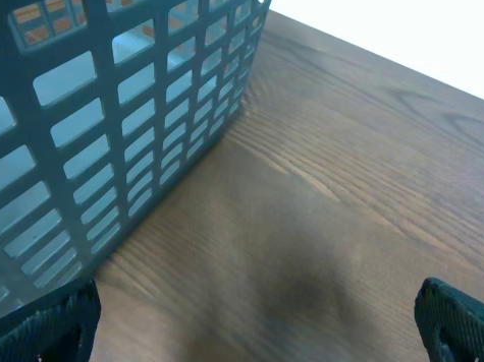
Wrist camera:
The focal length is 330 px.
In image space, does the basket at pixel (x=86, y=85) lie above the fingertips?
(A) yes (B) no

A

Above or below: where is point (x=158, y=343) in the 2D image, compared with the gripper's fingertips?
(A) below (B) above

A

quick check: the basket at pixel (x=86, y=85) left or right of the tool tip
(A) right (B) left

B

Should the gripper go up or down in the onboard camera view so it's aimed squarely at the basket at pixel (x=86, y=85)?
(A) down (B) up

B

